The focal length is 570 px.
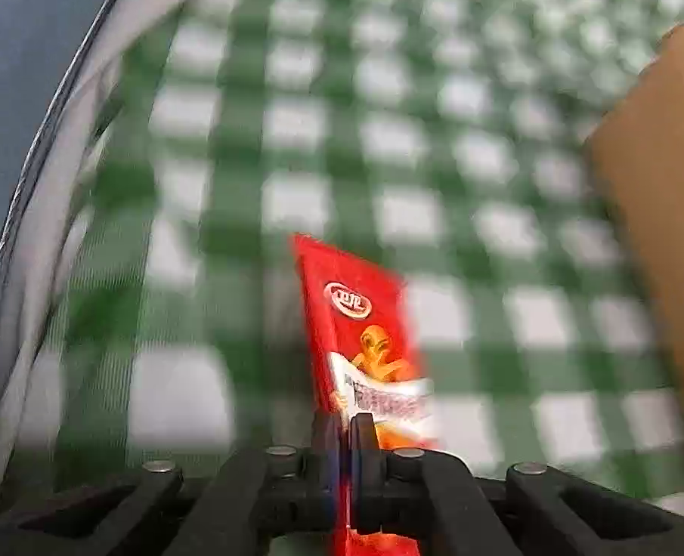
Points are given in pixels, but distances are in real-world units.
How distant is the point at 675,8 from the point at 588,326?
0.505 metres

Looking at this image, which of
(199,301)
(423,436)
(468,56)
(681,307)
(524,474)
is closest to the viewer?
(524,474)

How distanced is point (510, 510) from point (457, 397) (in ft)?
0.485

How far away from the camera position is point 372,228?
27.3 centimetres

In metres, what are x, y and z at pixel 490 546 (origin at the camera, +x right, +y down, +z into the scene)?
(0.020, 0.035, 0.067)

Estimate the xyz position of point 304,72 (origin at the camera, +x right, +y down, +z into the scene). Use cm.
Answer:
(-2.3, -12.5, 32.9)

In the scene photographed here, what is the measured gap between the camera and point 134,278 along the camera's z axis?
191mm

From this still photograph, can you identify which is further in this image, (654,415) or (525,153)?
(525,153)

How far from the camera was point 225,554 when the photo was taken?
6.4cm

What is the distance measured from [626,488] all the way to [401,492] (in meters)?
0.188

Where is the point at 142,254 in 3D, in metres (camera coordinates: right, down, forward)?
(-0.073, -0.009, 0.197)

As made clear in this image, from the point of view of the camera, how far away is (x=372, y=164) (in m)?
0.299

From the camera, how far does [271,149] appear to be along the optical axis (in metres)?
0.283

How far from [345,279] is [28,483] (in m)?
0.124

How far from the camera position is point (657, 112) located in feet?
1.025

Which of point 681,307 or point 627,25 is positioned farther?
point 627,25

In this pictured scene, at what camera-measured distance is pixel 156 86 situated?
28.2cm

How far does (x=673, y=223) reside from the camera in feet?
0.978

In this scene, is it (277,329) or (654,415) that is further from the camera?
(654,415)

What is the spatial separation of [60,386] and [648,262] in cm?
32.8

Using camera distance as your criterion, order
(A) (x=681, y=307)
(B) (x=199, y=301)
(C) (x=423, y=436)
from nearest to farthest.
(C) (x=423, y=436) < (B) (x=199, y=301) < (A) (x=681, y=307)

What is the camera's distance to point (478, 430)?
22.6 centimetres

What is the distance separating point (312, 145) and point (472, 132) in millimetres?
116
